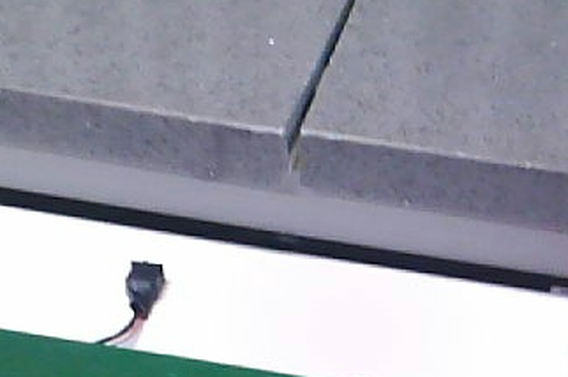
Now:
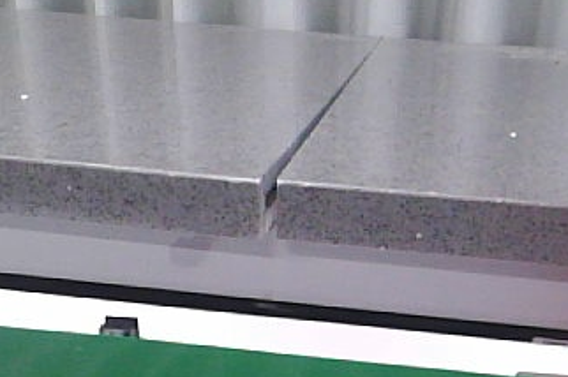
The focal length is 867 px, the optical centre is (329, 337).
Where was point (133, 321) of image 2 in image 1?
[158, 268]
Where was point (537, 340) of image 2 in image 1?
[555, 290]
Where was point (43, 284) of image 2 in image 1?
[65, 204]
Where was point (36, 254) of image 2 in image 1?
[57, 177]
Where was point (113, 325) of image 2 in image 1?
[139, 273]
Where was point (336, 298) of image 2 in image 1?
[357, 237]
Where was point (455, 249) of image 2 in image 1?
[481, 208]
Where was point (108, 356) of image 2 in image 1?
out of view
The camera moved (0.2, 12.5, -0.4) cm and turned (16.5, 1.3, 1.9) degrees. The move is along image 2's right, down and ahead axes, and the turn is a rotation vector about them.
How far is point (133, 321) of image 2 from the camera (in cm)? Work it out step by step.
In image 1: (158, 268)
Lens distortion: small
Without the rotation = (158, 268) rotated by (-16.5, -1.3, -1.9) degrees = (136, 527)
Disparity in y = 527 - 321 = 206 px
Pixels from centre = 527 - 337 = 190 px
Depth = (focal length · move down - pixels from centre · move ahead) / disparity = (867 · 12.5 - 190 · (-0.4)) / 206 = (10837.5 - (-76)) / 206 = 10913.5 / 206 = 53.0 cm
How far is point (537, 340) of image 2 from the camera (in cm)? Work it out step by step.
In image 1: (555, 290)
Lens distortion: small
Without the rotation = (555, 290) rotated by (-16.5, -1.3, -1.9) degrees = (542, 536)
Disparity in y = 536 - 340 = 196 px
Pixels from centre = 536 - 337 = 199 px
Depth = (focal length · move down - pixels from centre · move ahead) / disparity = (867 · 12.5 - 199 · (-0.4)) / 196 = (10837.5 - (-79.6)) / 196 = 10917.1 / 196 = 55.7 cm
